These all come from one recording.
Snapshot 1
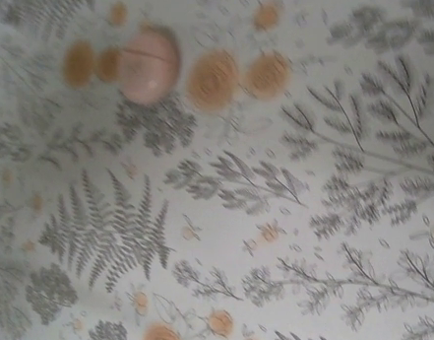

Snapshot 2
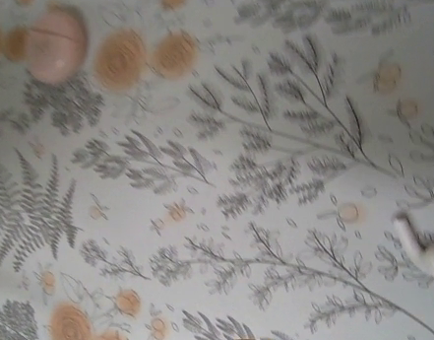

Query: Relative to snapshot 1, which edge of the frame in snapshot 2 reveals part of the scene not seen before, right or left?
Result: right
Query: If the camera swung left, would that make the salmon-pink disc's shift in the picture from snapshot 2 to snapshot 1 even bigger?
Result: yes
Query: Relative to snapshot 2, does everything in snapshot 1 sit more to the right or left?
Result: right
